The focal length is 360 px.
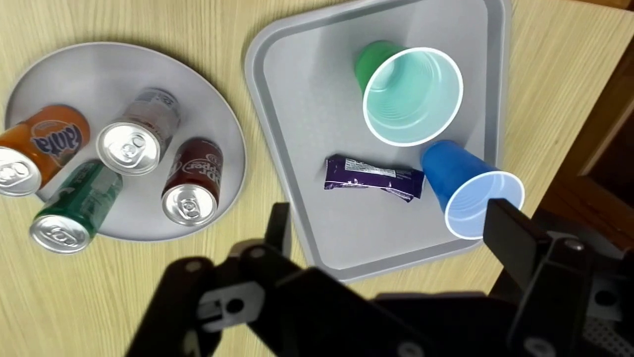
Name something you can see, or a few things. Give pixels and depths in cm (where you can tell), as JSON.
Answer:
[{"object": "purple-wrapped bar", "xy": [373, 176], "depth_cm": 47.2}, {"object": "grey tray", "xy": [357, 228], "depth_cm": 55.3}, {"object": "round grey plate", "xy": [133, 208], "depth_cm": 48.0}, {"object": "upright green cup", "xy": [377, 64]}, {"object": "upright blue cup", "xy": [450, 168], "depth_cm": 43.6}]

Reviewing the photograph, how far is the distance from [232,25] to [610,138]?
1316 millimetres

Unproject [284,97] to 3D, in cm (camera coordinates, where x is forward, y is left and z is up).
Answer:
(43.1, 4.3, 9.2)

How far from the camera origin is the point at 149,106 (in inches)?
14.13

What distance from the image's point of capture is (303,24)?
382mm

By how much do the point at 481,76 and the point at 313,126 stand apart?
21.9 centimetres

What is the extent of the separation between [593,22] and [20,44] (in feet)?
2.105

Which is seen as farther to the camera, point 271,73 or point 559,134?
point 559,134

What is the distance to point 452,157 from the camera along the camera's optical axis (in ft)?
1.472

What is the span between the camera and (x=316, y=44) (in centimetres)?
40.5

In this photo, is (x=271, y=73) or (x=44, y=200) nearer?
(x=271, y=73)

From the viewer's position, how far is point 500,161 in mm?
508

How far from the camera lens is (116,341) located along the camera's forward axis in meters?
0.615

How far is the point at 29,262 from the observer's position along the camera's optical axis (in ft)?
1.667

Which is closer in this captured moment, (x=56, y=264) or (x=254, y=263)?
(x=254, y=263)

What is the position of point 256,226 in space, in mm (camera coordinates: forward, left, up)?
(528, 94, -76)

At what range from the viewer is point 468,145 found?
50.2cm

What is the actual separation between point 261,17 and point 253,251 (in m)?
0.337
